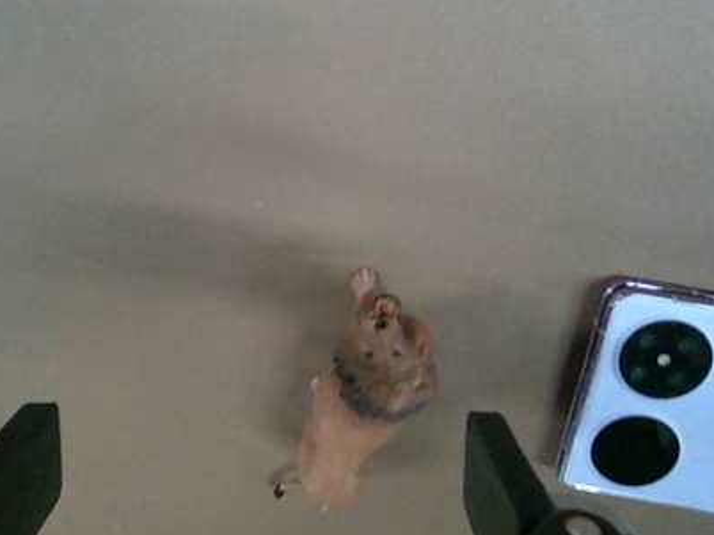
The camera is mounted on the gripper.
> Give the pixel coordinates of the lion statue. Don't guess: give "N/A" if it isn't shown.
(364,402)
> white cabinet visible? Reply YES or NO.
NO
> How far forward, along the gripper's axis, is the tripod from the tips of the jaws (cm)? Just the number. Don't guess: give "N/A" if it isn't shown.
N/A
